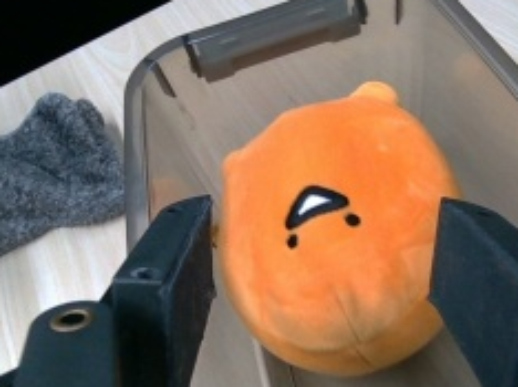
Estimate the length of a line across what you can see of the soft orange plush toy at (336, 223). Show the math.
Physical span ≈ 13.0 cm
Opposite edges: (323, 371), (348, 98)
Apparent span = √((348 − 323)² + (371 − 98)²) = 274 px
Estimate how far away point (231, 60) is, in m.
0.263
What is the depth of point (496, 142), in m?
0.209
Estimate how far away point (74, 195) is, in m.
0.347
